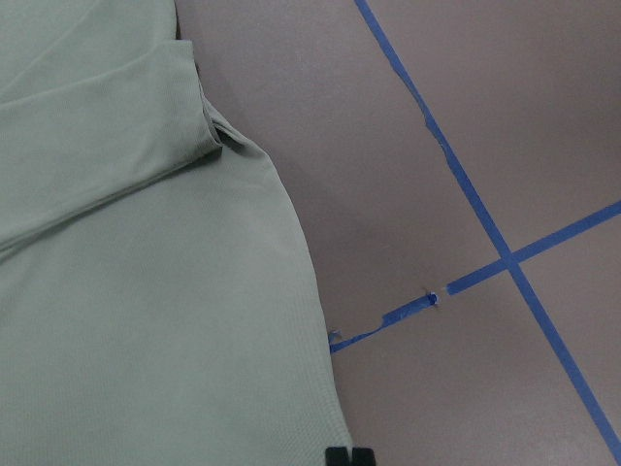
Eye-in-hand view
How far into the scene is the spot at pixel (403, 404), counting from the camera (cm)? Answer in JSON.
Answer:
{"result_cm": 37.0}
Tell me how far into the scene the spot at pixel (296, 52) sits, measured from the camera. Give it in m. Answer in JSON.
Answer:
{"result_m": 0.444}
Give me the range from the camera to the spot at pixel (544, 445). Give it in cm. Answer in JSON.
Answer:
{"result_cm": 35.6}
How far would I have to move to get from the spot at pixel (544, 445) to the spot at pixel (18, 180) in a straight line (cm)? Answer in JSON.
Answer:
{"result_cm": 52.6}
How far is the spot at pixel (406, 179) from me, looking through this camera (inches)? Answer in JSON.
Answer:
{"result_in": 16.1}
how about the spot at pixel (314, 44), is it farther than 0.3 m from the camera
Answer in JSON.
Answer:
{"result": true}
